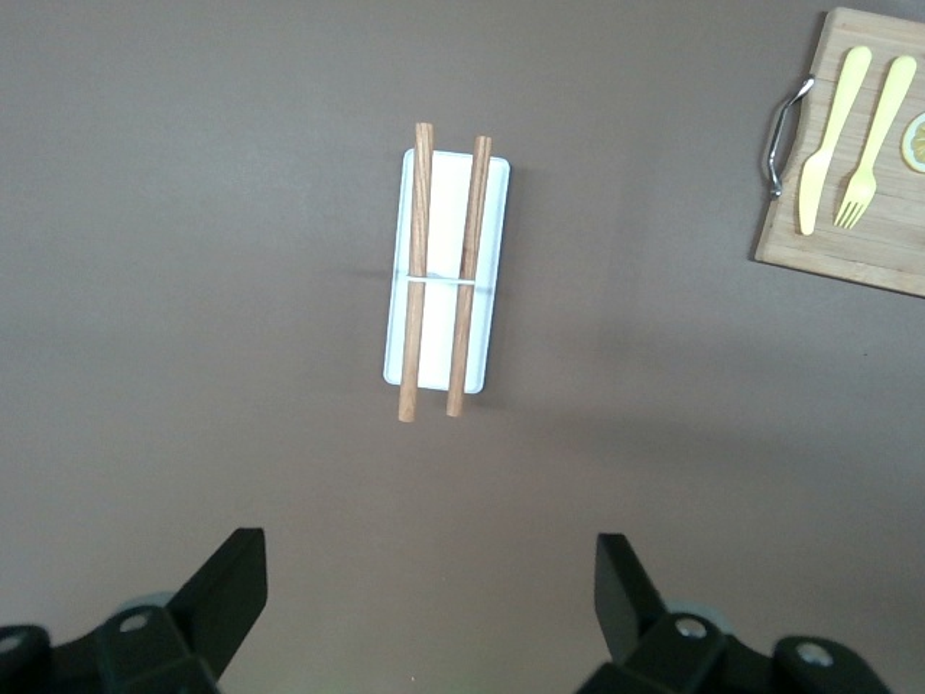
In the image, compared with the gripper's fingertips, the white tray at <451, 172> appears higher.
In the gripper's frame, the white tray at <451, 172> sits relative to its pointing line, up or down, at 8 inches up.
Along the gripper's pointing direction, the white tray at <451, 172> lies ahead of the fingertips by 16 inches.
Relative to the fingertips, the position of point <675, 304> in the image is higher.
